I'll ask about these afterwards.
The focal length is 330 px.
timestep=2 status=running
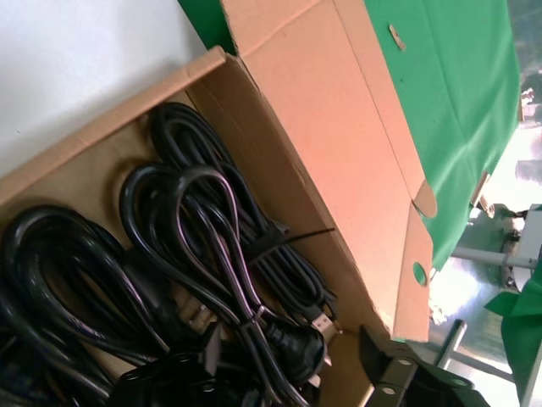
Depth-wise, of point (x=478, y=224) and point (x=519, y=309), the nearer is point (x=519, y=309).
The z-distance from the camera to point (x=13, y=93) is 15 centimeters.
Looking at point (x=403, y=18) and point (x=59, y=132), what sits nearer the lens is point (x=59, y=132).
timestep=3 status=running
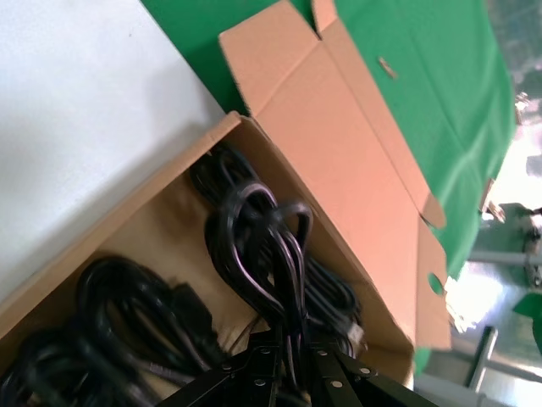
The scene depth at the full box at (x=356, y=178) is 29 centimeters.
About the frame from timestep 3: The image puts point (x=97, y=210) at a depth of 19 centimeters.
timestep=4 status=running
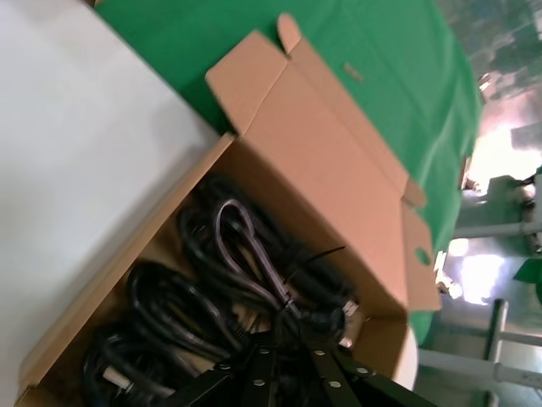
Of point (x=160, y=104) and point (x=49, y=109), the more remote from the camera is point (x=160, y=104).
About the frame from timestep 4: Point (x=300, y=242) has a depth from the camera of 29 centimeters.
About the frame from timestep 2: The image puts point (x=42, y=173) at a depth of 12 centimeters.
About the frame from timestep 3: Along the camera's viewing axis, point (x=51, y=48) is 18 centimeters out.
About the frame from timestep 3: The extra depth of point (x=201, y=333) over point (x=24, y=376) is 6 centimeters.
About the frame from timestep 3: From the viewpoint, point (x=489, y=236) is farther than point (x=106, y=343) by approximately 225 centimeters.
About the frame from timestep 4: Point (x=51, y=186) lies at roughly 21 centimeters from the camera.
